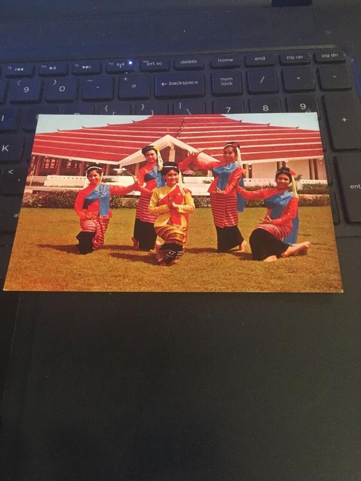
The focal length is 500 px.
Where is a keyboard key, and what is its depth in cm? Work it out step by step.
Position in the image: (180, 85)
Edges: (155, 86), (204, 84)
Span in pixels = √((204 − 155)² + (86 − 84)²) = 49 px
Actual span ≈ 2.6 cm
Depth = focal length × actual span / span in pixels = 500 × 2.6 / 49 = 26.5 cm
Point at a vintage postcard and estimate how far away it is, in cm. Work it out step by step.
Position in the image: (175, 207)
Edges: (21, 209), (329, 204)
Span in pixels = √((329 − 21)² + (209 − 204)²) = 308 px
Actual span ≈ 14.6 cm
Depth = focal length × actual span / span in pixels = 500 × 14.6 / 308 = 23.7 cm
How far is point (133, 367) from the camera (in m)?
0.209
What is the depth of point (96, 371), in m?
0.209
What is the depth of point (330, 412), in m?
0.200
